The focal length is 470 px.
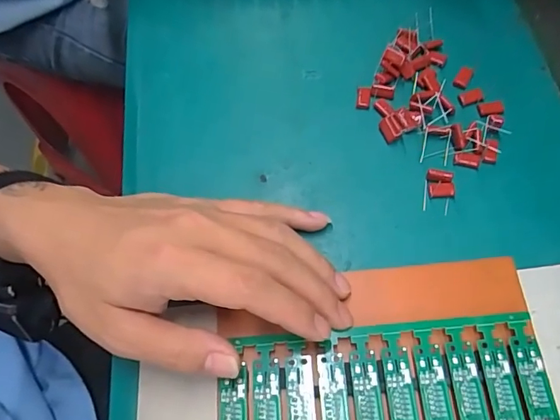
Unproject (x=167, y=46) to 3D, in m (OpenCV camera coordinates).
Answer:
(-0.085, -0.124, 0.361)

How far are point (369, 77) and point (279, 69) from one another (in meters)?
0.07

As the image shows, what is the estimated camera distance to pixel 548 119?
12.04 inches

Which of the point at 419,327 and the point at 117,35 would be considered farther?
the point at 117,35

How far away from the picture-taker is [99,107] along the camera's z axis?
2.552ft

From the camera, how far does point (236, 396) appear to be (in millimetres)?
239

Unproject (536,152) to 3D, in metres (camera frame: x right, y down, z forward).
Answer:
(0.167, -0.037, 0.296)

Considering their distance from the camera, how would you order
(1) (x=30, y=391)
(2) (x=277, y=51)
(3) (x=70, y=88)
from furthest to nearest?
(3) (x=70, y=88), (1) (x=30, y=391), (2) (x=277, y=51)

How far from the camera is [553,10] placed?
0.35m

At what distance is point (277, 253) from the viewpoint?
24.1cm

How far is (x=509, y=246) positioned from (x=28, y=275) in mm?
292

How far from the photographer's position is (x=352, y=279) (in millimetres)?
267

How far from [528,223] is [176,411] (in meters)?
0.23

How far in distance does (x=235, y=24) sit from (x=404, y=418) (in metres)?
0.30

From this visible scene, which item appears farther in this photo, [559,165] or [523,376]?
[559,165]

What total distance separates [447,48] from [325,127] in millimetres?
108

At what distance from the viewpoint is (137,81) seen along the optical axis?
0.35 m

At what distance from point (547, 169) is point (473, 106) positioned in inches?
2.51

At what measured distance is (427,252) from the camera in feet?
0.90

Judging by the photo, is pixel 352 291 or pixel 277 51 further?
pixel 277 51

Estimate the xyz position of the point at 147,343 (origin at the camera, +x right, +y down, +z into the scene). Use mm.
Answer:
(-63, 64, 229)

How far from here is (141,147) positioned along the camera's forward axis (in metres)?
0.33

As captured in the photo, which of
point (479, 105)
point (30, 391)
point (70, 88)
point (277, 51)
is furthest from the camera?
point (70, 88)
